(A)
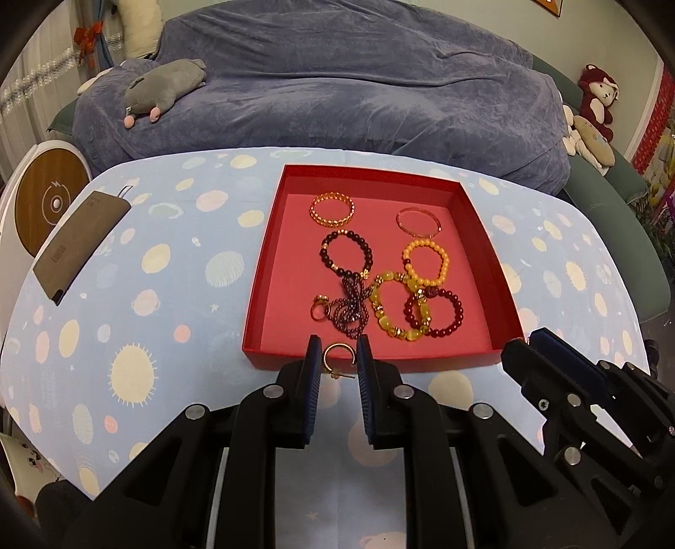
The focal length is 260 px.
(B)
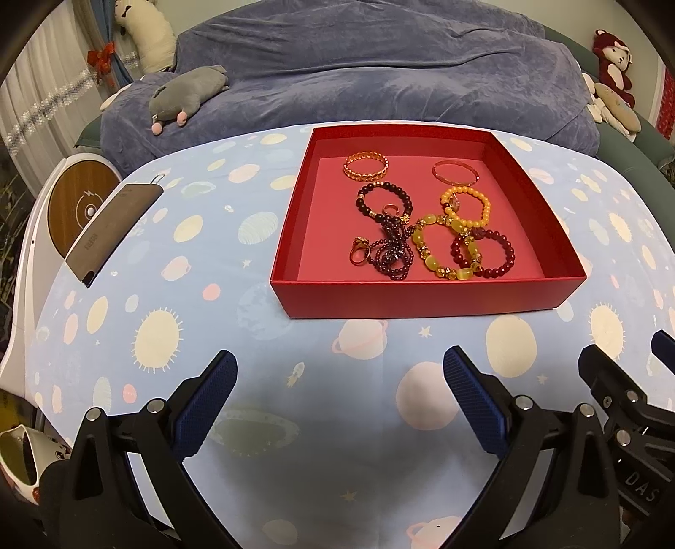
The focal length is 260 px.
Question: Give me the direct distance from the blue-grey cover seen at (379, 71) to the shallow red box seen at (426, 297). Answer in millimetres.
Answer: 1018 mm.

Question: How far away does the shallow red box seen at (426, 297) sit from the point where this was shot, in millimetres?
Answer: 162 mm.

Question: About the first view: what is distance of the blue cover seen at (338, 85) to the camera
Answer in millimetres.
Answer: 804 mm.

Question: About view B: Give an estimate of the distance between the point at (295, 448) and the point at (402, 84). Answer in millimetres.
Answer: 965 mm.

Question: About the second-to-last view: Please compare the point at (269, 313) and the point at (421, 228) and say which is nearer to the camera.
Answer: The point at (269, 313).

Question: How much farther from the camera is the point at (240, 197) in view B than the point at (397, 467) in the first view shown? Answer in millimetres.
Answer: 137 mm.

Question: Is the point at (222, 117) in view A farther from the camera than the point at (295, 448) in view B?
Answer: Yes.

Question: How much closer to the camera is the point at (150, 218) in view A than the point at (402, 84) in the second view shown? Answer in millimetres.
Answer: 382 mm.

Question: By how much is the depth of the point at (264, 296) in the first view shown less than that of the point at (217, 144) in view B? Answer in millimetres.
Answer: 197 mm.

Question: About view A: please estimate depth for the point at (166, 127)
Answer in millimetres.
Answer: 676 mm.

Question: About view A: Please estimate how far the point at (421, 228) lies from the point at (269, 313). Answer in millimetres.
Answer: 217 mm.

